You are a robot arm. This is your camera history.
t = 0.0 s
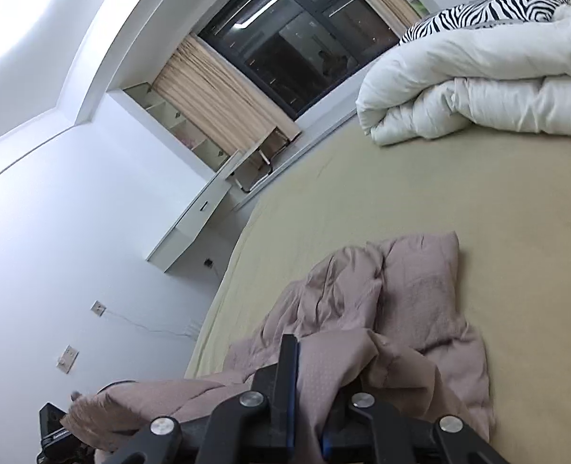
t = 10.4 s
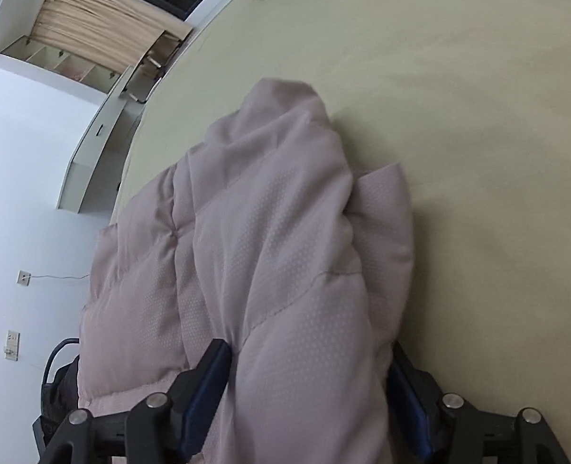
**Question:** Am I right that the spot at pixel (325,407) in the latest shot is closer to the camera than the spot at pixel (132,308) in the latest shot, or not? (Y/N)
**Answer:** Y

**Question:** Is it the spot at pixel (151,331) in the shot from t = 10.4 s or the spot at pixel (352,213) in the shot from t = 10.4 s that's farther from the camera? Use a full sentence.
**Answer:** It would be the spot at pixel (151,331) in the shot from t = 10.4 s.

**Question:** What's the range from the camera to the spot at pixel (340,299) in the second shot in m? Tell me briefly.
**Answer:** Its depth is about 0.08 metres.

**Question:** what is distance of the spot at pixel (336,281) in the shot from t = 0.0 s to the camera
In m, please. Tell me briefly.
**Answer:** Maybe 0.46 metres.

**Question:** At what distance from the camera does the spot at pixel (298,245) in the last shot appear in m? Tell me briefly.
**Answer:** I'd estimate 0.09 metres.

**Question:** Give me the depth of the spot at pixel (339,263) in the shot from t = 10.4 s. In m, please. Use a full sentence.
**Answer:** The camera is 0.08 metres from the spot at pixel (339,263) in the shot from t = 10.4 s.

